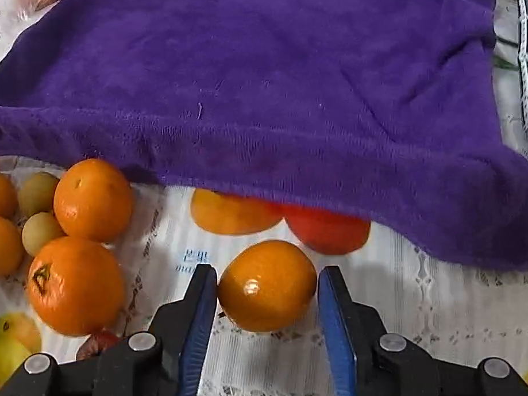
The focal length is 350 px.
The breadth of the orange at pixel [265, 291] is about 3.4 centimetres.
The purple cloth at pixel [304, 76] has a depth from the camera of 19.4 centimetres.
